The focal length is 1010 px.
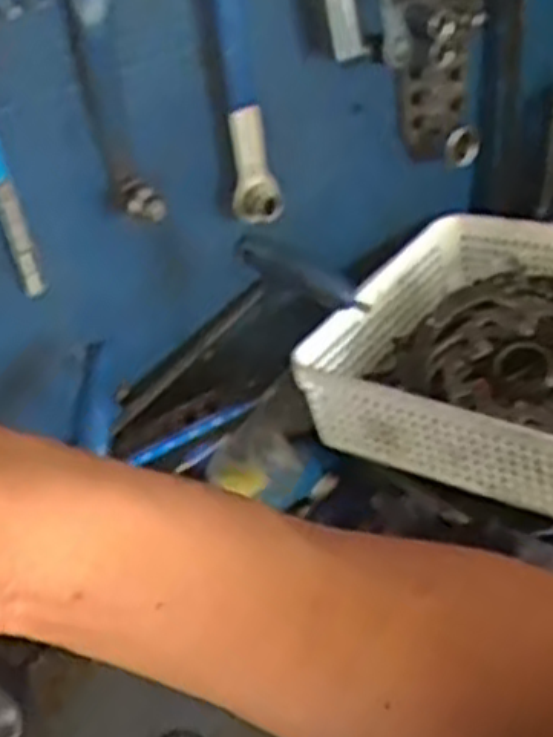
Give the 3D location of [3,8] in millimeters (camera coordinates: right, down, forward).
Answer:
(-151, -199, 593)

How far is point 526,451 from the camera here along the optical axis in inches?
25.66

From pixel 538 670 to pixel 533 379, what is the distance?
448 mm

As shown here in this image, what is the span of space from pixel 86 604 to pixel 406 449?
0.51m

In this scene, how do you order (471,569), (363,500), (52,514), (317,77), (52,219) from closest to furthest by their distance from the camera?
(52,514), (471,569), (52,219), (317,77), (363,500)

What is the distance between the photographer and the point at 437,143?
0.84 metres

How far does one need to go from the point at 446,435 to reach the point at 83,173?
29.7 centimetres

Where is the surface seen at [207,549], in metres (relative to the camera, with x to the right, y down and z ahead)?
(-0.018, 0.047, 0.262)

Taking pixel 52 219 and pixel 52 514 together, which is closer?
pixel 52 514

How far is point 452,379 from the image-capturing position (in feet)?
2.50

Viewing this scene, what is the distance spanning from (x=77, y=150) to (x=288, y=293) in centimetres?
16.7

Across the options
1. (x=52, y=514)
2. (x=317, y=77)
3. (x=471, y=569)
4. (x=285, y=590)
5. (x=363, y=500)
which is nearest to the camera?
(x=52, y=514)

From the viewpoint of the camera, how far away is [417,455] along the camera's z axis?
73.3 cm

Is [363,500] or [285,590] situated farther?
[363,500]

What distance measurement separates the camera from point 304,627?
0.925ft

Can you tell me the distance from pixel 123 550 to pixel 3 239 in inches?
17.42

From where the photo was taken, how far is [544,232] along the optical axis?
83.3 centimetres

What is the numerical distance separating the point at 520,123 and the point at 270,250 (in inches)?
12.57

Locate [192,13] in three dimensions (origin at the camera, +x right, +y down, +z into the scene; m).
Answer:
(-0.052, -0.223, 0.667)

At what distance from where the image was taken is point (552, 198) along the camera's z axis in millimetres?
946

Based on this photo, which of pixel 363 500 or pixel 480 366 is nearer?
pixel 480 366

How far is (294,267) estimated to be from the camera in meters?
0.69

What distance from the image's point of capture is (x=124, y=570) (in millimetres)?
247
